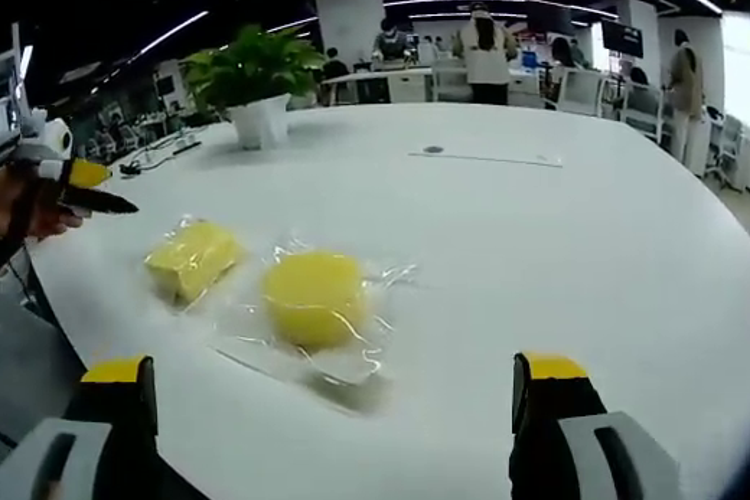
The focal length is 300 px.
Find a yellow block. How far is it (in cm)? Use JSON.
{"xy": [313, 290], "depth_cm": 21.5}
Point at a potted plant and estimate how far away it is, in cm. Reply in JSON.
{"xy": [247, 79], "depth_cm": 65.8}
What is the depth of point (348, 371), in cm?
19.4
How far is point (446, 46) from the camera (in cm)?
489.8
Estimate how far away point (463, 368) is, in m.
0.177
